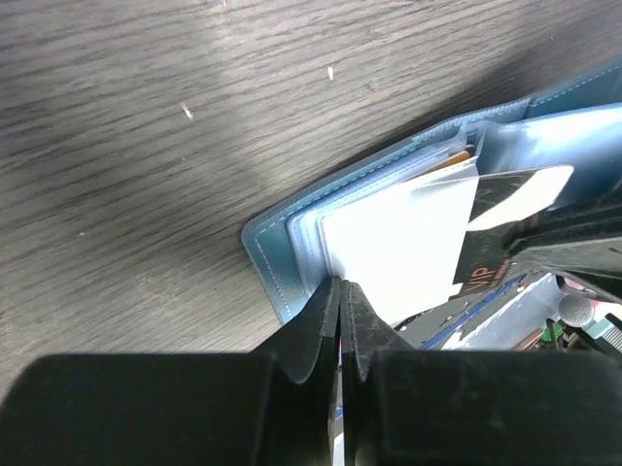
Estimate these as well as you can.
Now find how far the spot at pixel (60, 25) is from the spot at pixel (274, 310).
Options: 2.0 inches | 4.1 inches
4.1 inches
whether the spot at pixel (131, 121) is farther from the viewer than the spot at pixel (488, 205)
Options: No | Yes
No
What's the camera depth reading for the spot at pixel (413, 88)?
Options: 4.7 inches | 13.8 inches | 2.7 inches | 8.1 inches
4.7 inches
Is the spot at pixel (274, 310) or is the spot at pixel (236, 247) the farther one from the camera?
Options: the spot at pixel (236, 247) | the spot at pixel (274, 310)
the spot at pixel (274, 310)
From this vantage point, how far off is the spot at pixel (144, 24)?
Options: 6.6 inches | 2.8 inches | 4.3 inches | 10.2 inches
2.8 inches
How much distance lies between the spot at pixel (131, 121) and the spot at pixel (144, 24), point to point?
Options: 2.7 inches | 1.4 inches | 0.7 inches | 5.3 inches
0.7 inches
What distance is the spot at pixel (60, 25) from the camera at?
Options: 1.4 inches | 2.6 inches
2.6 inches
